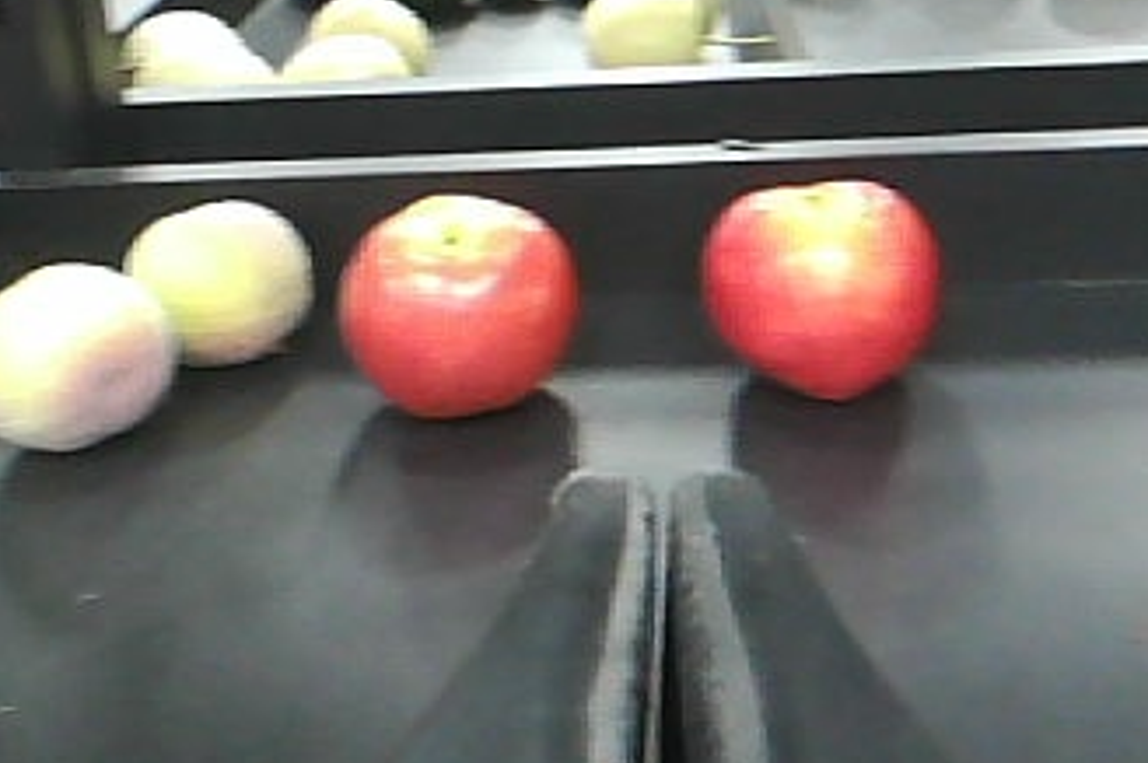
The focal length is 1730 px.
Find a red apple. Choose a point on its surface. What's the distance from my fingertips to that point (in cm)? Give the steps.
Where the fingertips would meet: at (658, 605), depth ≈ 12.0 cm
Red apple: at (460, 292), depth ≈ 70.3 cm
Forward = object depth − fingertip depth = 70.3 − 12.0 = 58.3 cm
Right of the fingertips ≈ -8.0 cm
Down from the fingertips ≈ 1.8 cm
Total distance = √(forward² + right² + down²) = √(58.3² + (-8.0)² + 1.8²) = 58.9 cm
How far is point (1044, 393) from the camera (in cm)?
73.5
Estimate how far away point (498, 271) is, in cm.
71.3
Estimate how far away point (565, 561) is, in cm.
10.0
